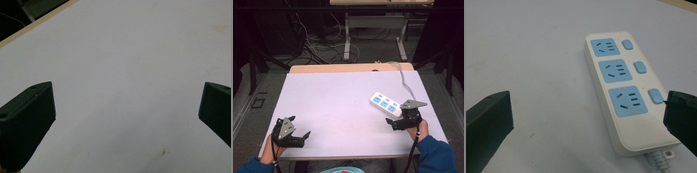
the power strip at (623, 89) depth estimate: 18 cm
the power strip at (623, 89) / point (609, 120) distance: 4 cm
point (609, 120) distance from lens: 17 cm
